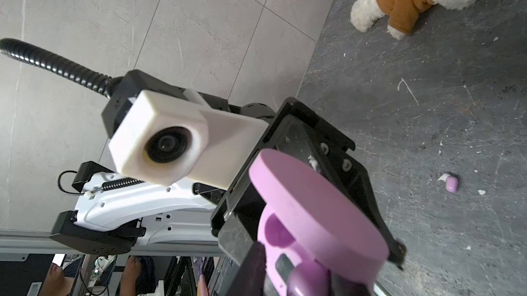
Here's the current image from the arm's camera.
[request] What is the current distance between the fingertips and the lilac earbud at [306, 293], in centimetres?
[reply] 1.9
